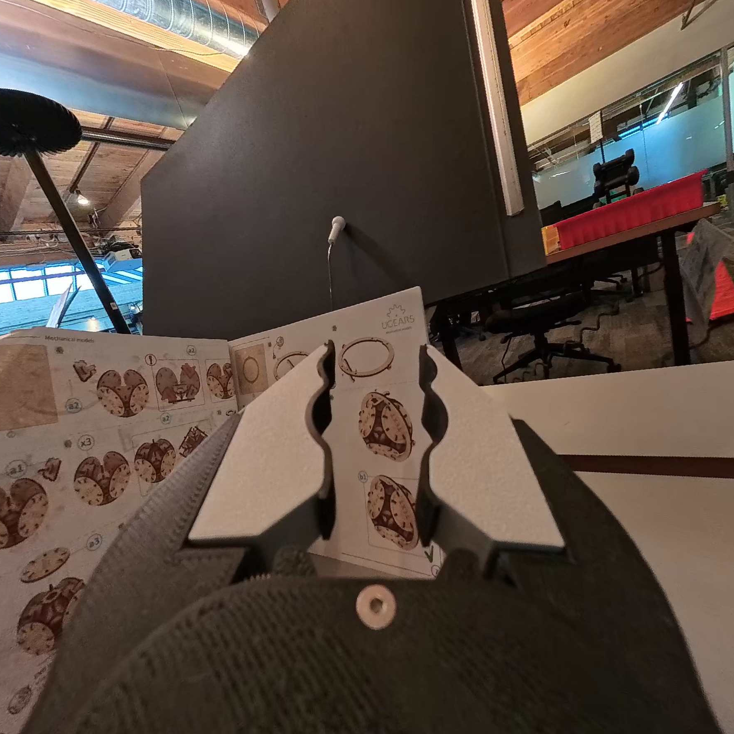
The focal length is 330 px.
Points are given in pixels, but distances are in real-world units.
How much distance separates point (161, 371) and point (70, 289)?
1.298 m

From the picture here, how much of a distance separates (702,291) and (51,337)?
2.229 m

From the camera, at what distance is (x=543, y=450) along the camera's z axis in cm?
8.0

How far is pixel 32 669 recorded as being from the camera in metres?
0.155

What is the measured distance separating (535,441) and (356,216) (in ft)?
0.703

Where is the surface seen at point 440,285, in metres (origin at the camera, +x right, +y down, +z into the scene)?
(0.046, -0.050, 0.207)

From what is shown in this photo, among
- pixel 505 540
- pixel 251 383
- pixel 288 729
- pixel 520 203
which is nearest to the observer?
pixel 288 729

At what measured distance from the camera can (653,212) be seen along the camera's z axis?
110.7 centimetres

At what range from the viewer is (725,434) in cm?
21.0

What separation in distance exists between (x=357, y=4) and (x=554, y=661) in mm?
368

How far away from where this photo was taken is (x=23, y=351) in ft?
0.571

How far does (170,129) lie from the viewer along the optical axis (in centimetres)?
400.2

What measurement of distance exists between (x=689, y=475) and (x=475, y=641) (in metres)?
0.231

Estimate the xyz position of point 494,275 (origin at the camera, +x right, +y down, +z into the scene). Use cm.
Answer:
(7.3, -5.2, 18.8)

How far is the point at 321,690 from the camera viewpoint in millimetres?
41

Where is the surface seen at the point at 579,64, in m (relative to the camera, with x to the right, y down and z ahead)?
(2.919, -4.122, 4.571)

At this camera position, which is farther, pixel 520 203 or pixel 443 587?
pixel 520 203

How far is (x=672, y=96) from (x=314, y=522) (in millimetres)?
7281

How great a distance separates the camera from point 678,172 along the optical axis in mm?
4448

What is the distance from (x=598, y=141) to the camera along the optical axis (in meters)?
4.825

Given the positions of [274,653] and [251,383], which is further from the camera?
[251,383]

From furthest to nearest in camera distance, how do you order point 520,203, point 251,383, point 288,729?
point 251,383 > point 520,203 > point 288,729

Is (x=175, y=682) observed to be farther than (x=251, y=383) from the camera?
No
